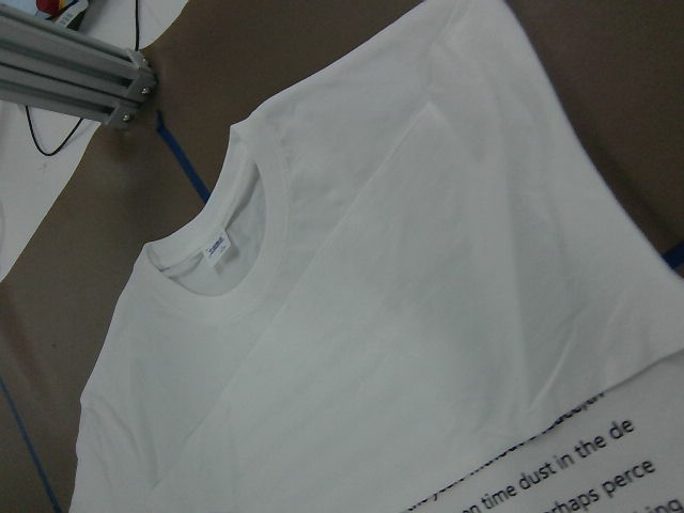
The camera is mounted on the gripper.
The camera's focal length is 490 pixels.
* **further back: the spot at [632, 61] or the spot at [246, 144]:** spot at [246, 144]
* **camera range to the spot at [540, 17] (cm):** 30.3
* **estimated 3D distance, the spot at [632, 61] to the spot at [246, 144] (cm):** 27.8
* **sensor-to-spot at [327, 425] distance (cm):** 38.4
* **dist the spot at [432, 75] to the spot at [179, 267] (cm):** 27.7
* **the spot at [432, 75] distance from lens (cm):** 33.5
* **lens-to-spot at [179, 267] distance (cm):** 45.5
